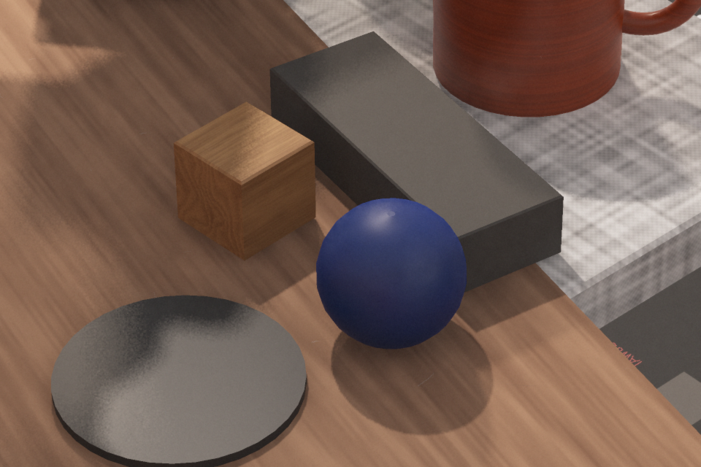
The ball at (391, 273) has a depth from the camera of 1.004 meters.
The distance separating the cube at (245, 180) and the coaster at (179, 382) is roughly 0.089 meters.
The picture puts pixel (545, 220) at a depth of 1.071 meters.
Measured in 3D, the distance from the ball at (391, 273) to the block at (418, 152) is 0.099 meters.
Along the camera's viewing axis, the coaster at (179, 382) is 1.022 meters out.
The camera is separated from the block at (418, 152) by 1.091 meters.
